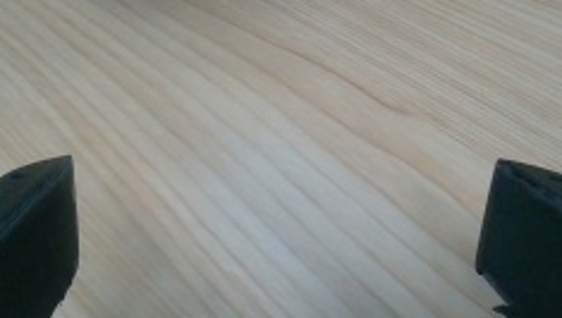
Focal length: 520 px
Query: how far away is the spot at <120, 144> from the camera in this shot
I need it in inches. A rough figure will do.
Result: It's roughly 6 in from the lens.
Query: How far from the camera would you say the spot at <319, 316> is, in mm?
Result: The depth is 118 mm.
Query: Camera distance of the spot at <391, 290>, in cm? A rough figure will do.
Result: Maybe 12 cm.
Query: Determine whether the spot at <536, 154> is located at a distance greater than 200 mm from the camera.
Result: No.
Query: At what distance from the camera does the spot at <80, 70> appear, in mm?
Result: Maybe 163 mm.
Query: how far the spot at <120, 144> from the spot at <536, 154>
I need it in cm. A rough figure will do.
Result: I'd say 12 cm.
